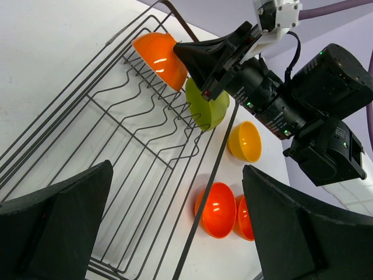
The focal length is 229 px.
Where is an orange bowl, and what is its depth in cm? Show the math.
Pixel: (160, 55)
Endpoints: (145, 34), (185, 79)
Span in the image = sqrt((185 - 145)^2 + (79 - 34)^2) = 60 px
Physical span: about 9.4 cm
Depth = focal length * physical span / span in the image = 229 * 9.4 / 60 = 35.9 cm
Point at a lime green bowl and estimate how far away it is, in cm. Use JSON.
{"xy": [207, 107], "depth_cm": 42.8}
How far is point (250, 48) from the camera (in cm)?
25.1
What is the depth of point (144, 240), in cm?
40.2
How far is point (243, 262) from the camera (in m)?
0.584
